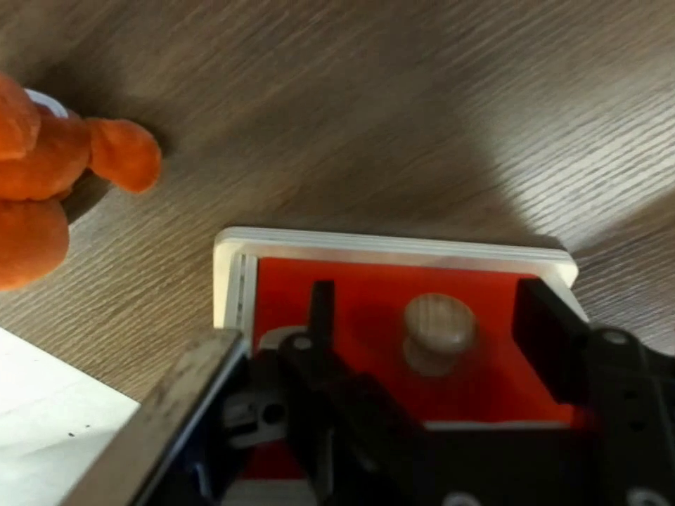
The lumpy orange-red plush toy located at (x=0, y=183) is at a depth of 14.5 cm.
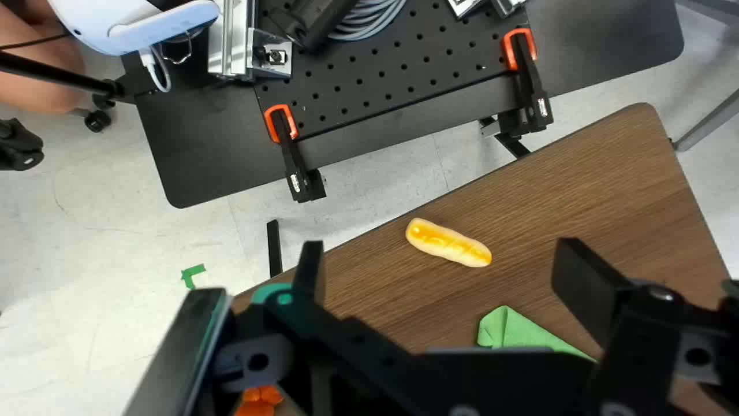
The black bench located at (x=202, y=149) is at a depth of 50.7 cm.
